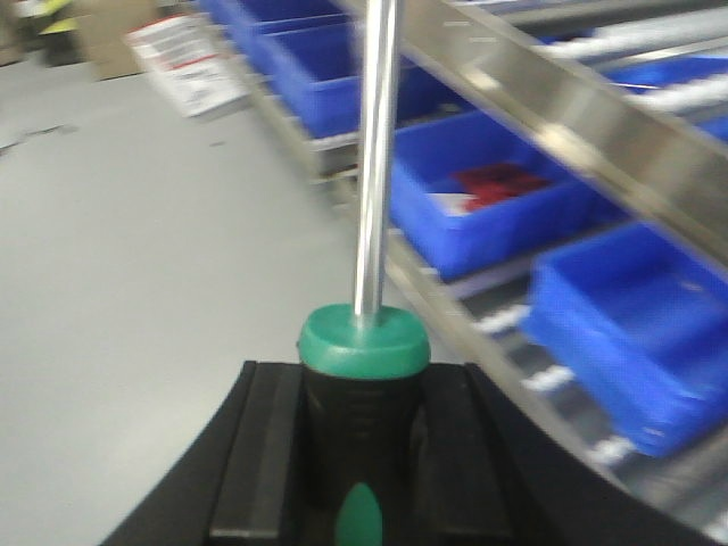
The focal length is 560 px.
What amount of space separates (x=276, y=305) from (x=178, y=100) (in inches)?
47.74

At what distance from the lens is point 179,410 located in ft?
4.406

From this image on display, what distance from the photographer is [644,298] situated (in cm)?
112.5

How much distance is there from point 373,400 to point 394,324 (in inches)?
0.63

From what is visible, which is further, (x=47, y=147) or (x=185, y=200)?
(x=47, y=147)

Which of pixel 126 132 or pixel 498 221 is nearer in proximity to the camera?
pixel 498 221

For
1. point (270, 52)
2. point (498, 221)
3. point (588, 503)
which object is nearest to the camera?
point (588, 503)

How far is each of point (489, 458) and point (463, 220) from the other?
97.5 cm

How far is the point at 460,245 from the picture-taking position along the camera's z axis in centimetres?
107.4

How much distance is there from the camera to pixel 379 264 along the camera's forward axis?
109 millimetres

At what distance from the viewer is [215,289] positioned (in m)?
1.619

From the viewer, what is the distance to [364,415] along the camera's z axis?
0.106m

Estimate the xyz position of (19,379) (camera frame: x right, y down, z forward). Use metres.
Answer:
(-0.866, 0.317, 1.428)

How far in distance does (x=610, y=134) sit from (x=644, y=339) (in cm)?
62.0

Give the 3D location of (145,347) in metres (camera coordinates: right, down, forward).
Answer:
(-0.573, 0.246, 1.481)

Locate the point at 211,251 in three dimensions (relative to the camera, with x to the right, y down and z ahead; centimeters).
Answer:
(-47.0, -0.5, 173.4)

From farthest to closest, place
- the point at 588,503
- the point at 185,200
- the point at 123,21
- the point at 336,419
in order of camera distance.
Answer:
1. the point at 123,21
2. the point at 185,200
3. the point at 336,419
4. the point at 588,503

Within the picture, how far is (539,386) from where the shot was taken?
3.146ft

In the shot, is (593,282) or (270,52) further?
(270,52)

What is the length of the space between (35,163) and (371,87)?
2.400 meters

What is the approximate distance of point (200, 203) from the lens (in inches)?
75.36

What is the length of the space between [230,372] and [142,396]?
21.1 centimetres

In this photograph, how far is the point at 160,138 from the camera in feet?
7.300
